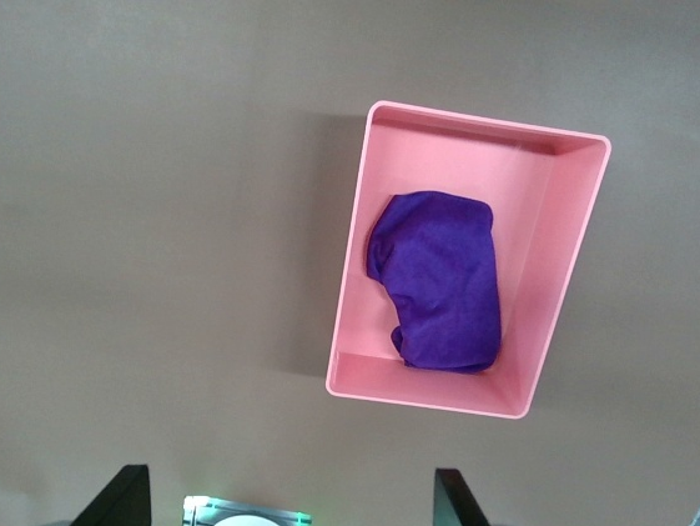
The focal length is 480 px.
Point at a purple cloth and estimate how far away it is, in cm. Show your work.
Position in the image: (429, 249)
Edges: (425, 191), (439, 369)
Span in the image = sqrt((439 - 425)^2 + (369 - 191)^2) = 179 px
True span ≈ 22.7 cm
Depth = focal length * true span / span in the image = 480 * 22.7 / 179 = 60.9 cm
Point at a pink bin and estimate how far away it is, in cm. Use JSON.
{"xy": [538, 175], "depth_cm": 57.1}
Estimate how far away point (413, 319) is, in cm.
60.1
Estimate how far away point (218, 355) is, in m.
0.656
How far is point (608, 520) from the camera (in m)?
0.741
